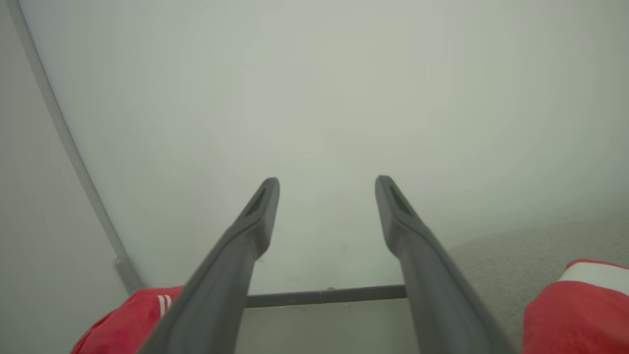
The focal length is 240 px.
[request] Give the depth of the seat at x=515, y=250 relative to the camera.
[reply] about 356 mm
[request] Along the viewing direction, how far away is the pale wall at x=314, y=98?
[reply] about 585 mm
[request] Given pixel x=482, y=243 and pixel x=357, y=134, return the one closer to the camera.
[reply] pixel x=482, y=243
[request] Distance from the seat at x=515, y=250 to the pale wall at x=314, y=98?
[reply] about 491 mm
